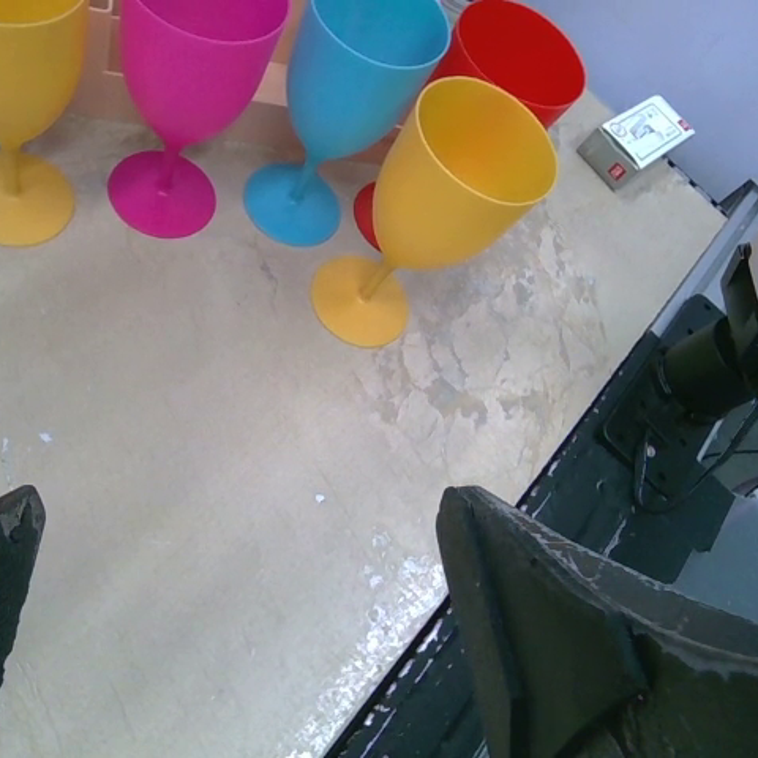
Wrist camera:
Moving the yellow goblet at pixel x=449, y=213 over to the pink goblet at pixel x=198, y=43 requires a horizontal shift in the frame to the left.
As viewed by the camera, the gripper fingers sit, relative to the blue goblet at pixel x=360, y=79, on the left.
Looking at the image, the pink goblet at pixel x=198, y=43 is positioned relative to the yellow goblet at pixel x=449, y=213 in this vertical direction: up.
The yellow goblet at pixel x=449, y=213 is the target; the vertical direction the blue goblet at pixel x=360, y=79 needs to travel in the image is down.
